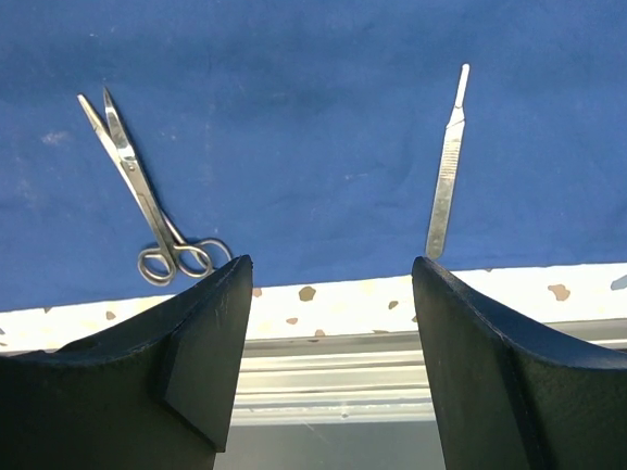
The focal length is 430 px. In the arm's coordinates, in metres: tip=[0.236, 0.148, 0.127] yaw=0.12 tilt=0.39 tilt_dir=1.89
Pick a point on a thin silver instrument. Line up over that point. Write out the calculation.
Thin silver instrument: pixel (455, 125)
Where the gripper would land: (349, 154)
Error right in the picture ~ 0.059 m
Error up in the picture ~ 0.019 m
Picture right, in the arm's axes = (cos(yaw), sin(yaw)) = (cos(0.12), sin(0.12)) = (0.993, 0.120)
Picture up, in the arm's axes = (-sin(yaw), cos(yaw)) = (-0.120, 0.993)
Move = error right * picture right + error up * picture up = 0.059 * (0.993, 0.120) + 0.019 * (-0.120, 0.993) = (0.056, 0.026) m
Goal = tip + move = (0.236, 0.148) + (0.056, 0.026) = (0.292, 0.174) m
Distance to move = sqrt(0.056**2 + 0.026**2) = 0.062 m
Lined up already (within 0.02 m)? 0.062 >= 0.02, so no
